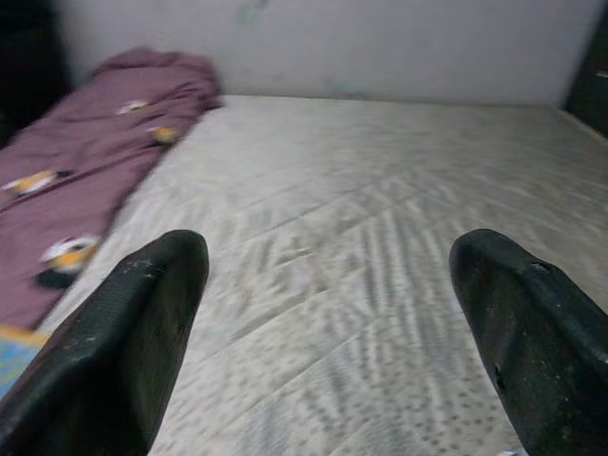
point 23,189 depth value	82 cm
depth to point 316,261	69 cm
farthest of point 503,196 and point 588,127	Point 588,127
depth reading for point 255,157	100 cm
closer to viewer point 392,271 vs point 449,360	Point 449,360
